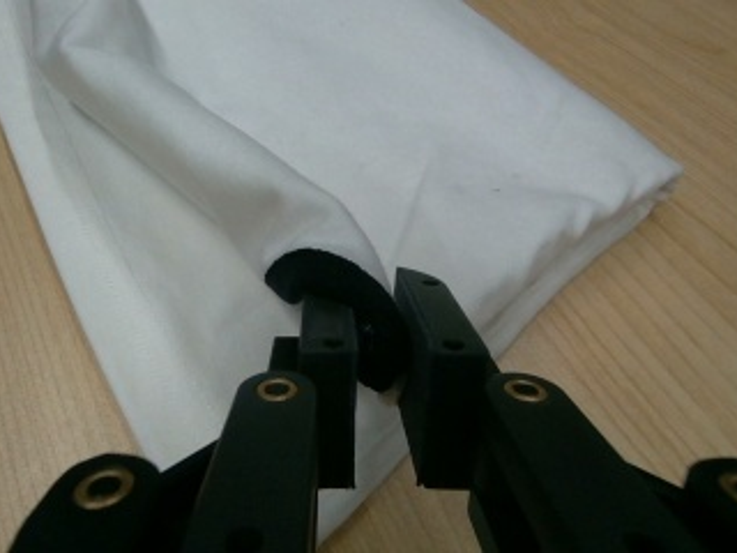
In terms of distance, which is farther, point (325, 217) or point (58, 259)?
point (58, 259)

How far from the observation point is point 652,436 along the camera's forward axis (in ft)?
0.46

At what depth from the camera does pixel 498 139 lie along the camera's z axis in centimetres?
18.6

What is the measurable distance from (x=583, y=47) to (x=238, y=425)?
0.791ft

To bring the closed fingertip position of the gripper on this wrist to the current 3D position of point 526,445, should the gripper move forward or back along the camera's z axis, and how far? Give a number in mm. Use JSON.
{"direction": "back", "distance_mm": 52}

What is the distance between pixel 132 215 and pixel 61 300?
33 mm

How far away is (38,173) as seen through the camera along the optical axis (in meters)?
0.16

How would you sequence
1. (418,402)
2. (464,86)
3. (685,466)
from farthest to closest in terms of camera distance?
(464,86), (685,466), (418,402)

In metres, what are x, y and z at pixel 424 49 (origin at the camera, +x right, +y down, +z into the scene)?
(0.023, -0.094, 0.210)

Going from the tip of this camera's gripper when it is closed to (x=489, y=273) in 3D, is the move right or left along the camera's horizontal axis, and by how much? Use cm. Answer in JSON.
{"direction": "right", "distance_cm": 3.2}

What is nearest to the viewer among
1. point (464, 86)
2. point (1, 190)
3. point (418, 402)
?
point (418, 402)

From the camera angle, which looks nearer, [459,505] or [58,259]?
[459,505]

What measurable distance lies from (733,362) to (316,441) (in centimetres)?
14.5

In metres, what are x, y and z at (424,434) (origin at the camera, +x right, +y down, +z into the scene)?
(0.008, 0.024, 0.077)

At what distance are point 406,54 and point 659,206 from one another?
0.11 m

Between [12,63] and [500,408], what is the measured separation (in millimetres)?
227

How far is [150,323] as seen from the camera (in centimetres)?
12.4

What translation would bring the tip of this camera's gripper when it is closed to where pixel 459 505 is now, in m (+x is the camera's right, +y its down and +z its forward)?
(0.023, 0.049, 0.010)

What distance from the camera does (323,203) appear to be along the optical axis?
114 mm

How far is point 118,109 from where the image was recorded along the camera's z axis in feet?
0.50

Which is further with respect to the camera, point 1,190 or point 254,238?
point 1,190

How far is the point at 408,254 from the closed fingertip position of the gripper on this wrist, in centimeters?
3.7

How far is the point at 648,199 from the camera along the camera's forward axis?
0.588 ft

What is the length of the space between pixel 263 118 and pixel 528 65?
0.367 ft

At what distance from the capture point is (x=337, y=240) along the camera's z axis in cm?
10.5

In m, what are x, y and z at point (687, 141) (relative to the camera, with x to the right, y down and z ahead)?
(0.124, -0.053, 0.206)

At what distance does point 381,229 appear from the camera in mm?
155
